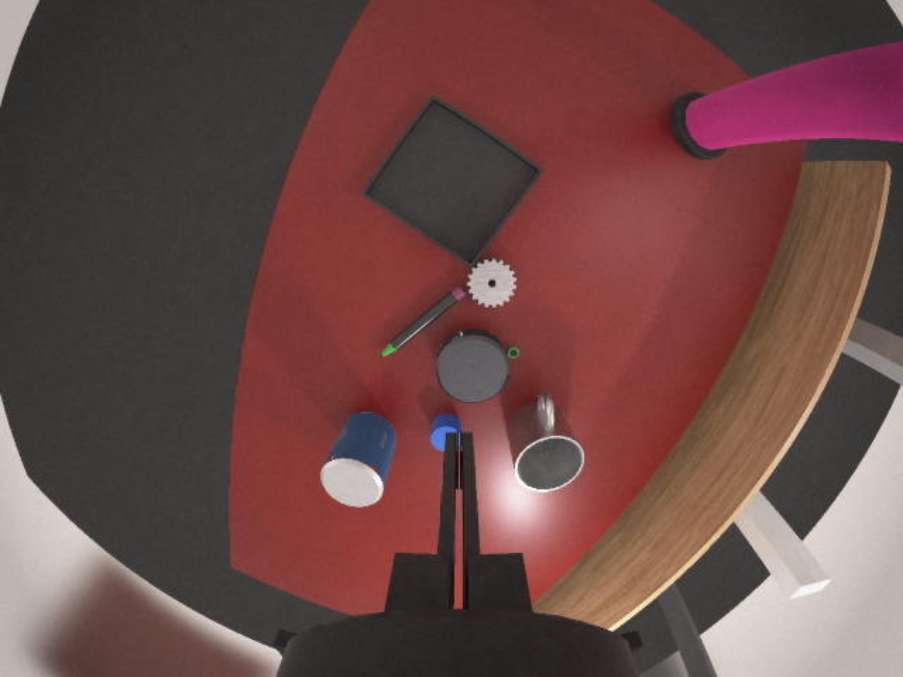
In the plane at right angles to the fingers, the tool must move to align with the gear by 4.1cm right and 3.8cm up.
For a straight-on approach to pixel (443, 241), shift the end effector 1.7cm left and 9.0cm up.
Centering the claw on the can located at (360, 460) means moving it 10.5cm left and 13.2cm down.
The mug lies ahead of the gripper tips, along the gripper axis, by 26.4cm.
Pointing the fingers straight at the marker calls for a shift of 3.8cm left and 0.4cm up.
